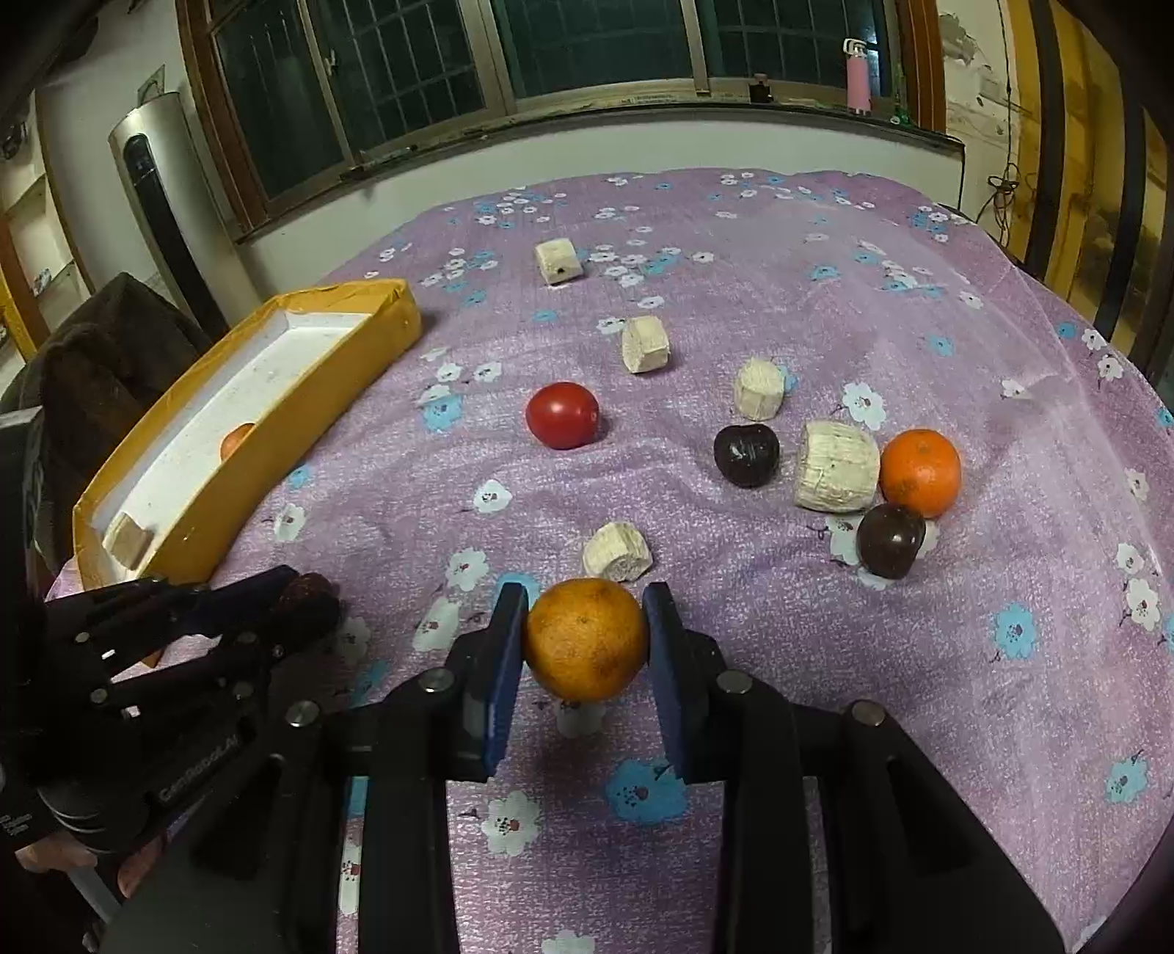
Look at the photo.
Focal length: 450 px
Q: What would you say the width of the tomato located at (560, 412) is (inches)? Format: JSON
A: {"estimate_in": 1.2}
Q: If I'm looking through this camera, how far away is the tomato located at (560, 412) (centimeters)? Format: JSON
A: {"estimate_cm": 18.1}
